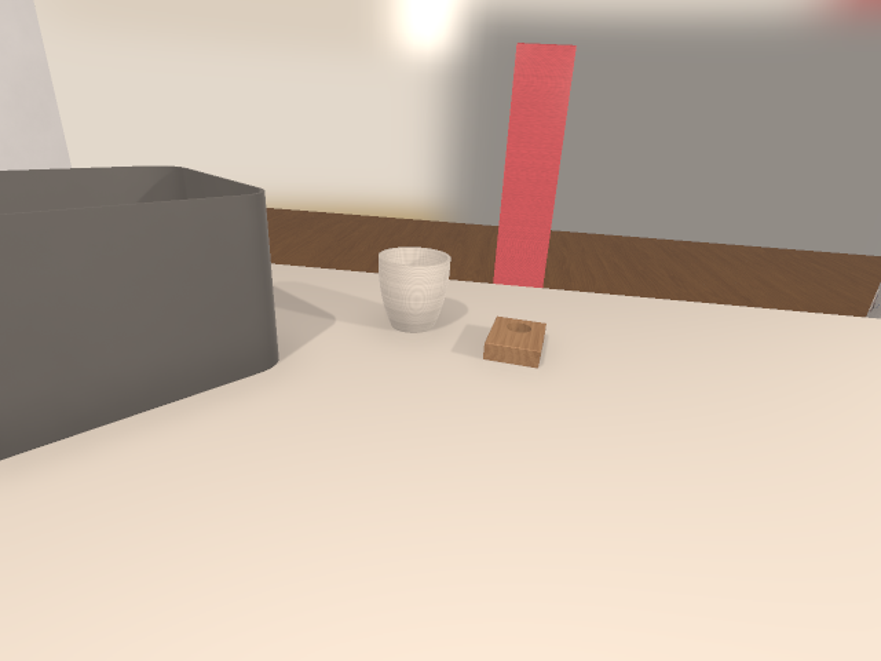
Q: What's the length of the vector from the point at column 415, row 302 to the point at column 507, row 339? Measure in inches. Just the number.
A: 3.4
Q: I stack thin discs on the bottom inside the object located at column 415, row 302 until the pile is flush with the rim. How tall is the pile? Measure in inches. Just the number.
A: 2.5
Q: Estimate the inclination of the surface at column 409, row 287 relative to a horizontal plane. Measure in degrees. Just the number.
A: 86
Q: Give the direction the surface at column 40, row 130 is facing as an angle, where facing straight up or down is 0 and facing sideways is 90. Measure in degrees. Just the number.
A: 90
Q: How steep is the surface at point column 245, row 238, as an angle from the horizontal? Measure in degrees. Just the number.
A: 90
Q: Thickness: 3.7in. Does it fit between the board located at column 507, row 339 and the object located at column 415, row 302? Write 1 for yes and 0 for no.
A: 0
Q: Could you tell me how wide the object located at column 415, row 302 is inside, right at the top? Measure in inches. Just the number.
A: 2.3
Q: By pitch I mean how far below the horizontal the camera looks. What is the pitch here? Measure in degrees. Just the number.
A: 24
